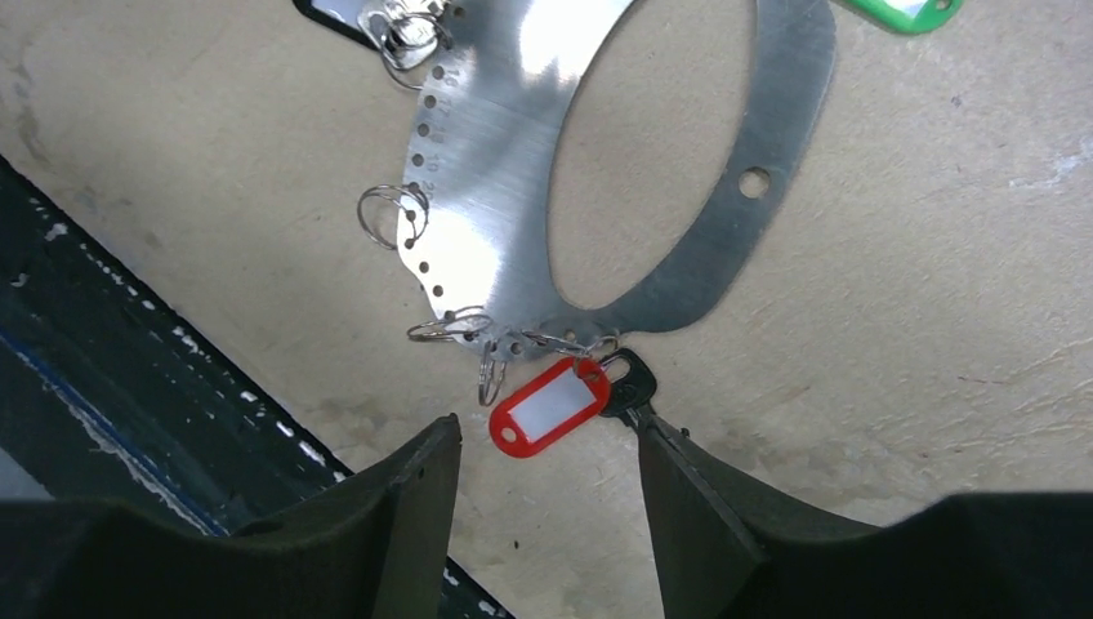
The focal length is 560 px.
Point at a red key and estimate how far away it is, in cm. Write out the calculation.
Position in the image: (560, 400)
Edges: (532, 380), (566, 433)
Size in the image = √((566 − 532)² + (433 − 380)²) = 63 px
True size ≈ 2.2 cm
Depth = focal length × true size / size in the image = 560 × 2.2 / 63 = 19.6 cm
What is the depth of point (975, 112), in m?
0.153
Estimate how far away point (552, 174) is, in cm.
18.4
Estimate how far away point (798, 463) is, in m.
0.180
